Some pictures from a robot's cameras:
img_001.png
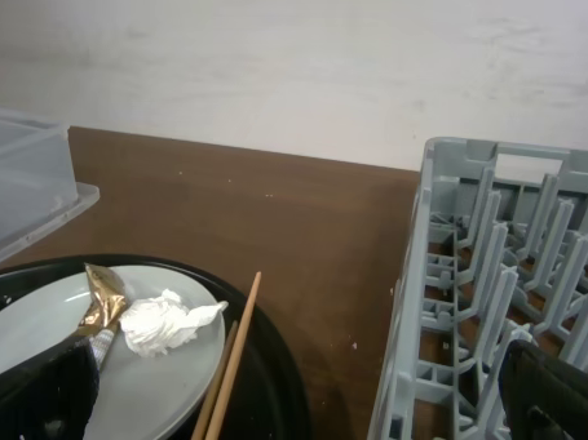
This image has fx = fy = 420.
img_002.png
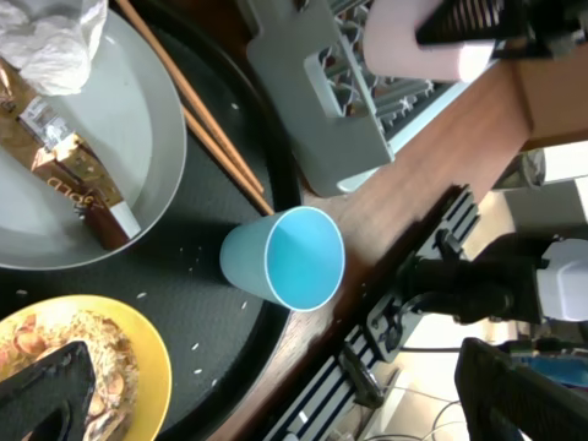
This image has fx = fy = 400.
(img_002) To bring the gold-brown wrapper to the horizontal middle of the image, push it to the right.
